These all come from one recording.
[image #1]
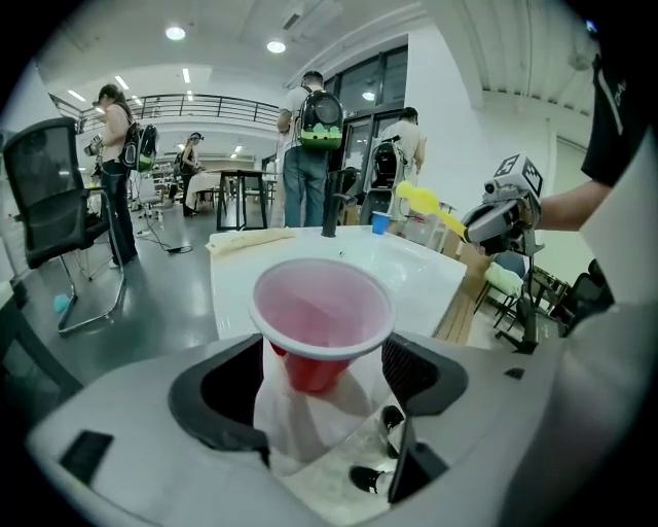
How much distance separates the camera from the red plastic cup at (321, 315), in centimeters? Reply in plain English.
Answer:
The depth is 10.0 centimeters.
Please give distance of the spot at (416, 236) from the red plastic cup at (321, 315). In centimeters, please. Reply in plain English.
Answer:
roughly 191.7 centimeters
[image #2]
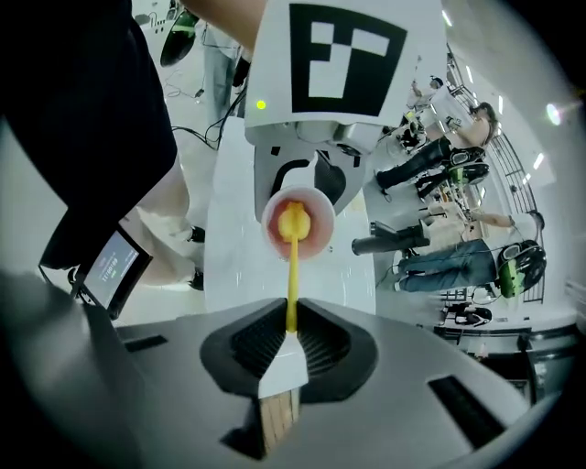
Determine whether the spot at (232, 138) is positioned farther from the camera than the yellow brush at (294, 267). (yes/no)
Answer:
Yes
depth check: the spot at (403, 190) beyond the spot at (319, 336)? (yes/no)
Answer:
Yes
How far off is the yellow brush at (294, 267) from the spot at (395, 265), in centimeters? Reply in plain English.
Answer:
It comes to 167.1 centimeters.
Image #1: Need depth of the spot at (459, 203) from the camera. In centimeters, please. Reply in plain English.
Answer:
About 176.7 centimeters from the camera.
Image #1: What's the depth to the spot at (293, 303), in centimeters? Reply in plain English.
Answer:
Around 9.4 centimeters.
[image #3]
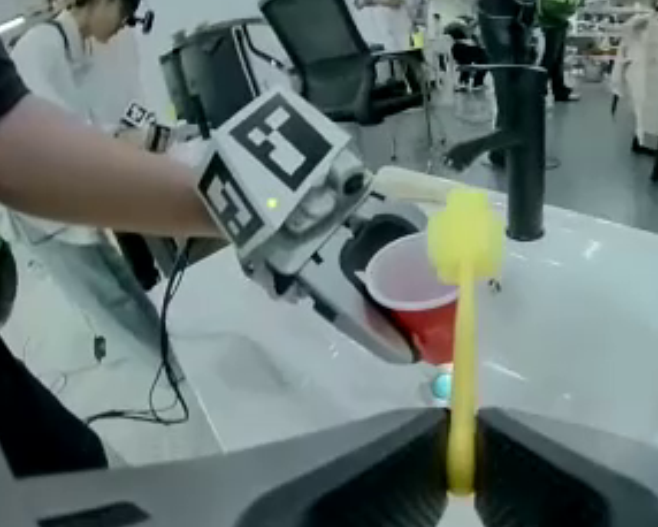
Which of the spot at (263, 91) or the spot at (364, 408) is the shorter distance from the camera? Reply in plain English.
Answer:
Pretty sure it's the spot at (364, 408).
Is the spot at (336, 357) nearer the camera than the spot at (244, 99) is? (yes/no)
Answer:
Yes
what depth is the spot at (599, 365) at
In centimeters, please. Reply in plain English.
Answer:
19.3 centimeters, roughly.
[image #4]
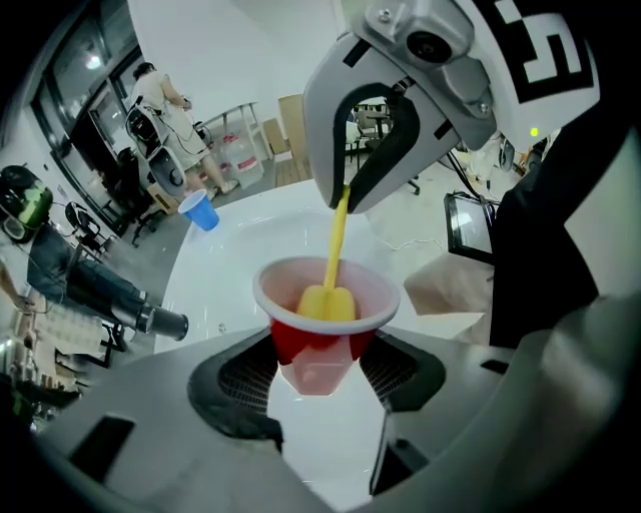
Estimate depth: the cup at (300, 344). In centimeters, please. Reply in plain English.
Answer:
Somewhere near 5.4 centimeters.
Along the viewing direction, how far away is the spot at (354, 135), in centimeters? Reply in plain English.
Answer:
About 145.9 centimeters.
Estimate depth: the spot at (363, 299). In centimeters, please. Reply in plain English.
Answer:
9.6 centimeters or so.
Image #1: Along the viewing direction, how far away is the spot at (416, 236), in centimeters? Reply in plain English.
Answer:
167.2 centimeters or so.
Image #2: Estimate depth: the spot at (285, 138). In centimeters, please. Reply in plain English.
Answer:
9.4 centimeters.
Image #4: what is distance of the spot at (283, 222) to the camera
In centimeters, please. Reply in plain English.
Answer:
Somewhere near 29.8 centimeters.
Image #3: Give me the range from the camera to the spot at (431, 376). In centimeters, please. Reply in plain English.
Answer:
Somewhere near 25.4 centimeters.
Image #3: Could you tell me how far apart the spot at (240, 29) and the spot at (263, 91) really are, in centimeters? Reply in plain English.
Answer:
My estimate is 47.9 centimeters.
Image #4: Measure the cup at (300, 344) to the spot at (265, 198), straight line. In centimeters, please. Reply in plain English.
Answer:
roughly 35.8 centimeters
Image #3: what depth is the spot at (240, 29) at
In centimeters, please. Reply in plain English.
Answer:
Roughly 231.3 centimeters from the viewpoint.
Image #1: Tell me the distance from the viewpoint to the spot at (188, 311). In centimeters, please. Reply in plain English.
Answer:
Approximately 70.1 centimeters.
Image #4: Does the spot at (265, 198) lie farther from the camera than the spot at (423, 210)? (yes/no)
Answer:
No
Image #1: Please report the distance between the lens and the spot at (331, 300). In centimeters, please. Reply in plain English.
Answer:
Looks like 9.9 centimeters.
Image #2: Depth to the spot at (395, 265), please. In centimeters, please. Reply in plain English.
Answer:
Roughly 130.9 centimeters from the viewpoint.
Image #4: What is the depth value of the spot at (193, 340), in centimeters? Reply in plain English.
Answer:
Depth: 17.5 centimeters.
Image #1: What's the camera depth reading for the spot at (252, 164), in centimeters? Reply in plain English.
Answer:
Roughly 412.2 centimeters.
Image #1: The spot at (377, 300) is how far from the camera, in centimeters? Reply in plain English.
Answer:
Approximately 8.3 centimeters.
